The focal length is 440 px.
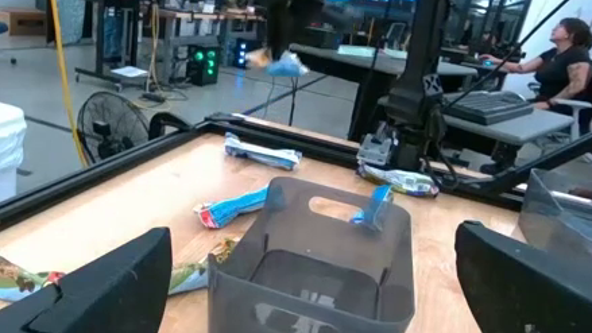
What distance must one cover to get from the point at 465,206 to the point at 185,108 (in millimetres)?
2918

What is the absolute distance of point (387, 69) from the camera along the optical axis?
44.26 inches

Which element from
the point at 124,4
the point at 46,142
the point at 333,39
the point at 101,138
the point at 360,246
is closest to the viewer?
the point at 360,246

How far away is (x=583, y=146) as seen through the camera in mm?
683

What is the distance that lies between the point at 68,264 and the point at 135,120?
169.3 cm

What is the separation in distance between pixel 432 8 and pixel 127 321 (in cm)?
67.6

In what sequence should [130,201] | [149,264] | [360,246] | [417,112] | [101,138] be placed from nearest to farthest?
[149,264] < [360,246] < [130,201] < [417,112] < [101,138]

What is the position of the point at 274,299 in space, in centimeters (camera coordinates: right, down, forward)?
(-1.4, 8.4, 27.6)

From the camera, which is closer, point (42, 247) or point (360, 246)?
point (42, 247)

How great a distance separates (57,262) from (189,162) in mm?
301

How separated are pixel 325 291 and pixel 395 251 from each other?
79 mm

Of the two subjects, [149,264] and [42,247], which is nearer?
[149,264]

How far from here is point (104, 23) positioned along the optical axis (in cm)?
388.3

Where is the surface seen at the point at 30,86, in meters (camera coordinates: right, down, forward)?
(-2.285, -0.684, 3.599)

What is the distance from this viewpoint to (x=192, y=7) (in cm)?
431.1

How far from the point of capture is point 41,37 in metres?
4.996

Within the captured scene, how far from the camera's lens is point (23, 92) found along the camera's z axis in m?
3.439

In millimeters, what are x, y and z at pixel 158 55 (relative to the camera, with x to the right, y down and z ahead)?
(-1377, -1104, 4275)

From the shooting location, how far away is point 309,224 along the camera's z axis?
1.520 feet

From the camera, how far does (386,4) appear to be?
4.699 ft

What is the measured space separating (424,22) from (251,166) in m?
0.344

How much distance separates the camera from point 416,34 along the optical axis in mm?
687

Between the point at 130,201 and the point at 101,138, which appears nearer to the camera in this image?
the point at 130,201
